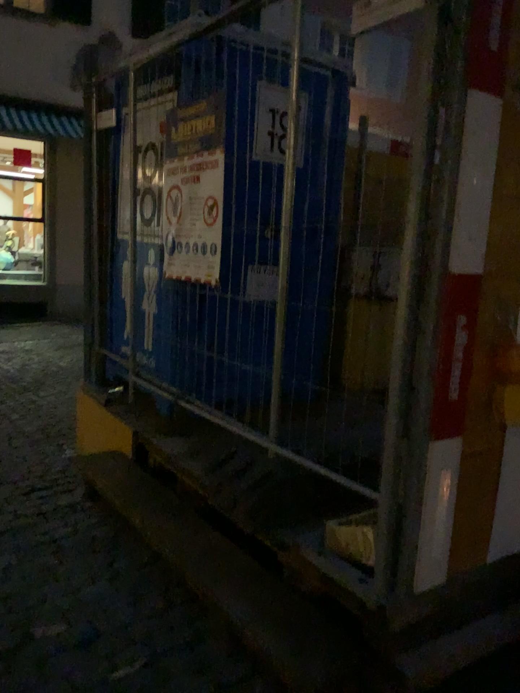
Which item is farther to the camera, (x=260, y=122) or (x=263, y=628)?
(x=260, y=122)

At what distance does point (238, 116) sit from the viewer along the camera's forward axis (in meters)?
3.06

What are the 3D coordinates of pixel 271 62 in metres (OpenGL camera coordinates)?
(0.07, 1.54, -3.19)

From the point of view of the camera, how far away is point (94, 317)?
14.3 feet

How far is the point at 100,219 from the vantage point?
13.6ft

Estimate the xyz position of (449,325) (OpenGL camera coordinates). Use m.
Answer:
(0.57, 0.04, -1.72)

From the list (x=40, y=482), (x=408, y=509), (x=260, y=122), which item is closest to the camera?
(x=408, y=509)

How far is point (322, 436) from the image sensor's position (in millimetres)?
3014

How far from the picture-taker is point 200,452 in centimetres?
294

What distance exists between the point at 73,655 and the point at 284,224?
1786mm

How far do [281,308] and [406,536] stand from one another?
99 centimetres

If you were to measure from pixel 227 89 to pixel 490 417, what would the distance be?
2.22 metres

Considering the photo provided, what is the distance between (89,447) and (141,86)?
234cm

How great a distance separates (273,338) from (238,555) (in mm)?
924

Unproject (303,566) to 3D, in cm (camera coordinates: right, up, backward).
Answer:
(17, -88, -223)

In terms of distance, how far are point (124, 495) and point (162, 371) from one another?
0.84 metres

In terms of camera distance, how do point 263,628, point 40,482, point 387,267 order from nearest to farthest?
point 263,628
point 40,482
point 387,267

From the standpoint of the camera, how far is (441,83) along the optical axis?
1.59m

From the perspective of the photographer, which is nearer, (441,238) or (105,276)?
(441,238)

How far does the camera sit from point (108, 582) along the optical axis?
99.1 inches

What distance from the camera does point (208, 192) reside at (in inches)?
107

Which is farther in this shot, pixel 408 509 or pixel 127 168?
pixel 127 168

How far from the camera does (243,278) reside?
2.56 metres
